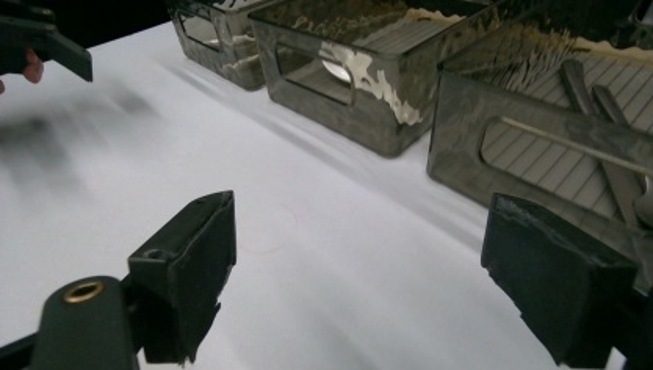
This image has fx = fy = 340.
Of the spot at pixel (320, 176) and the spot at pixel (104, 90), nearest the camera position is the spot at pixel (320, 176).
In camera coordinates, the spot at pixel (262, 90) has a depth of 338 millimetres.
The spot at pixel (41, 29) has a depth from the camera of 268 millimetres.
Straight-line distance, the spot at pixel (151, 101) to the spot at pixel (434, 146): 289 millimetres.
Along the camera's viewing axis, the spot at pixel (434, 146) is 209 millimetres out.
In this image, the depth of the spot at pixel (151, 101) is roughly 347 millimetres.
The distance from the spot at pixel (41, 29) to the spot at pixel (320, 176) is 253 millimetres.
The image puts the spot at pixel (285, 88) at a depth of 290 millimetres.
